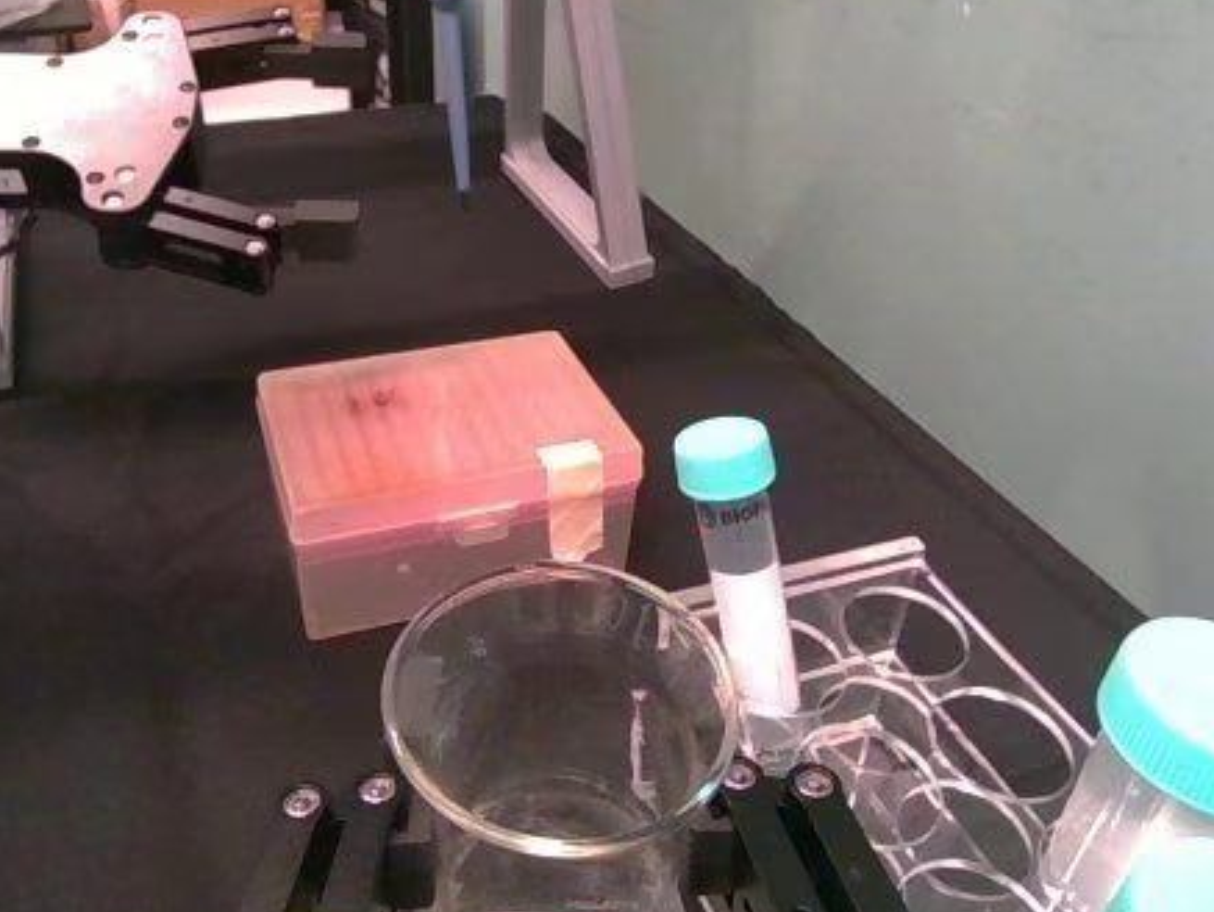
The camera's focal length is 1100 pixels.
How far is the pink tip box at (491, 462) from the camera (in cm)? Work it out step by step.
Physical size ~ 11.8 cm
Endpoints: (282, 508), (632, 432)
Size in the image = sqrt((632 - 282)**2 + (508 - 432)**2) = 358 px
Distance from the camera = focal length * physical size / size in the image = 1100 * 11.8 / 358 = 36.3 cm
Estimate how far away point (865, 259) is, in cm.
89.9
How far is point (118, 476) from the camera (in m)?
0.423
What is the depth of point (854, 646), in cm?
29.0
